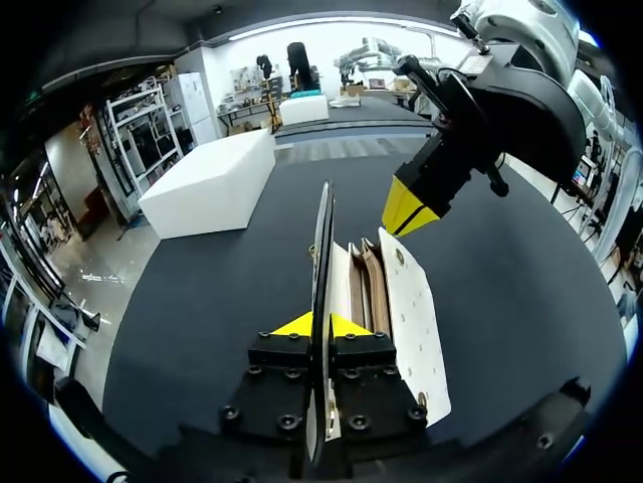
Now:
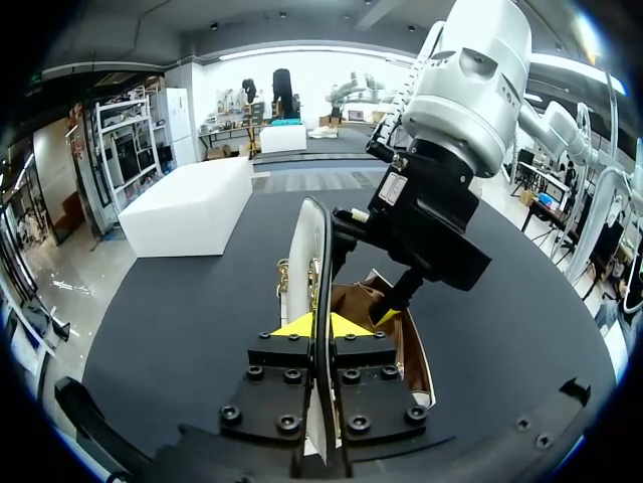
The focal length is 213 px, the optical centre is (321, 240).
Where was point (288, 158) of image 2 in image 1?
[311, 128]
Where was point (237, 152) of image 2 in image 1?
[259, 127]
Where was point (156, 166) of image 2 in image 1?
[177, 150]
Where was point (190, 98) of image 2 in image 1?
[204, 80]
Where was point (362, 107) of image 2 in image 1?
[382, 75]
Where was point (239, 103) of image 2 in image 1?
[256, 79]
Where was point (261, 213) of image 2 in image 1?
[286, 184]
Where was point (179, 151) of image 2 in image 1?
[199, 132]
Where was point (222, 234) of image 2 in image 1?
[245, 208]
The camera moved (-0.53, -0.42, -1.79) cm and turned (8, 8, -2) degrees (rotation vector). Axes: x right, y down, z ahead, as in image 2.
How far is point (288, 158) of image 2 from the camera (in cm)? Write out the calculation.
Match in image 1: (311, 128)
Lens distortion: too large to triangulate
Estimated depth ≈ 123.8 cm
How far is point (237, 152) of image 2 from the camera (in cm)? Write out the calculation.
Match in image 1: (259, 127)
Lens distortion: too large to triangulate
Estimated depth ≈ 480.8 cm
